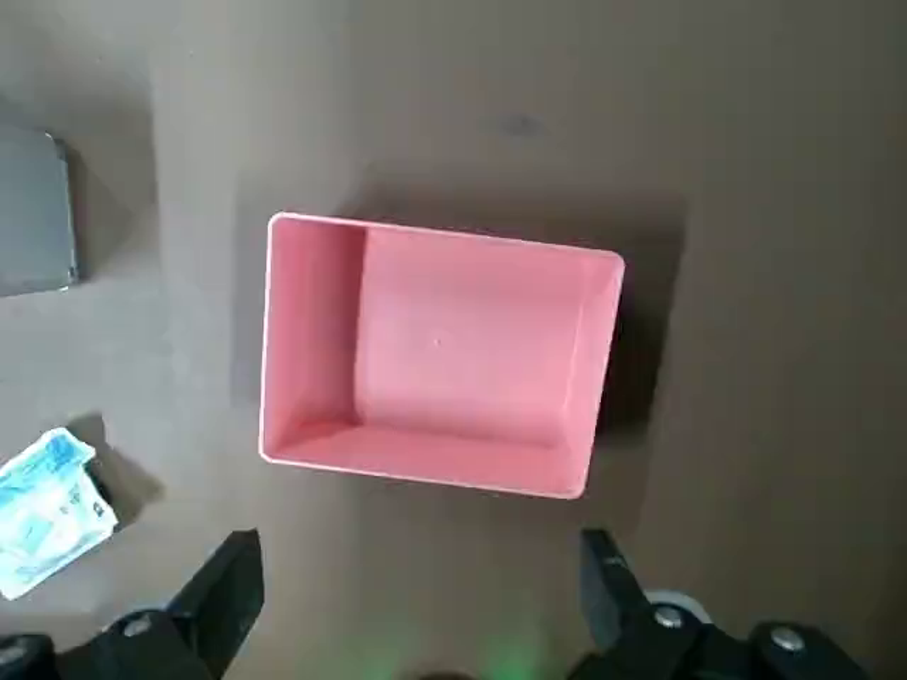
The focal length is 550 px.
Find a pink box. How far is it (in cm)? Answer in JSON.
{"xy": [440, 357], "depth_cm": 61.1}
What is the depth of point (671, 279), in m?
0.587
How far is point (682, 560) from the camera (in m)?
0.655
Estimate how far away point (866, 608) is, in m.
0.658
